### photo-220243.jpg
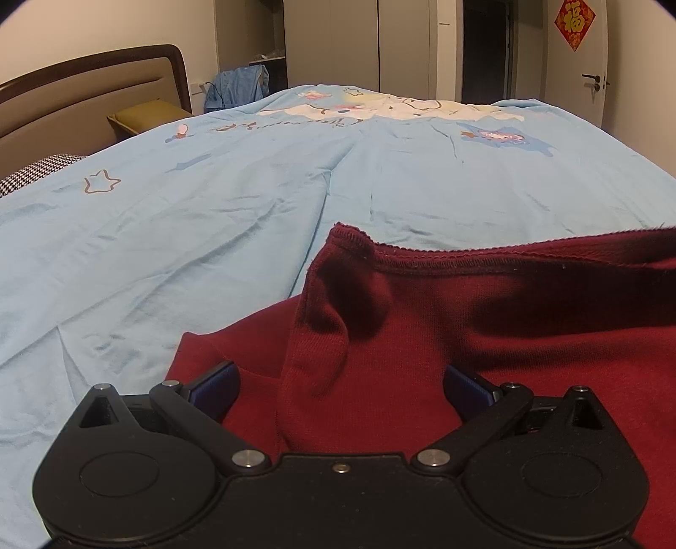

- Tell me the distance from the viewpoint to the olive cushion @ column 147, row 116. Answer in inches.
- 46.1 inches.
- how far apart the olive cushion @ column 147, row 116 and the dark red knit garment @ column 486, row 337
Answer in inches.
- 67.4 inches.
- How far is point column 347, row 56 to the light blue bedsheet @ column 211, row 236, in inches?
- 107.7 inches.
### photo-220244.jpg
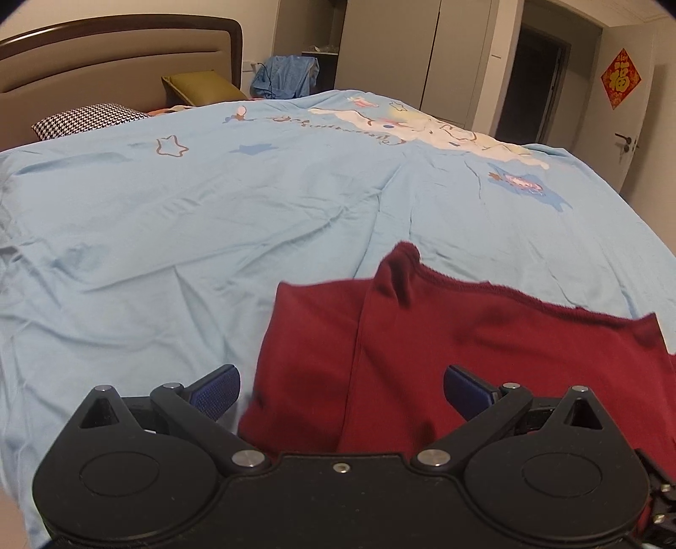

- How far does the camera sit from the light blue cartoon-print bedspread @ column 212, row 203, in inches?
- 14.6 inches.
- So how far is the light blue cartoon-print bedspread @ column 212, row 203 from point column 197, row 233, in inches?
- 3.3 inches.
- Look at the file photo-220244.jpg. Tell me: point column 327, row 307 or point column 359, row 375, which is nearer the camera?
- Point column 359, row 375.
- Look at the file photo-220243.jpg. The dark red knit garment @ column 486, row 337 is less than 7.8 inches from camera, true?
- Yes.
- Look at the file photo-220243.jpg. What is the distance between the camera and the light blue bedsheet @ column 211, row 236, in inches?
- 9.5 inches.
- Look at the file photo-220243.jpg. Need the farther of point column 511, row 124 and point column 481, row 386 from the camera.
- Point column 511, row 124.
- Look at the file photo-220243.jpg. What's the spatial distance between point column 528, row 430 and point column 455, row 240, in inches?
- 7.6 inches.
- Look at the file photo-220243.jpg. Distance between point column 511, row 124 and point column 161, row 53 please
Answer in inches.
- 76.7 inches.
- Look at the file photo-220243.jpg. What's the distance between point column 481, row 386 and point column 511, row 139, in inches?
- 28.1 inches.
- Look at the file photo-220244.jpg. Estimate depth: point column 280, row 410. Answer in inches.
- 5.7 inches.
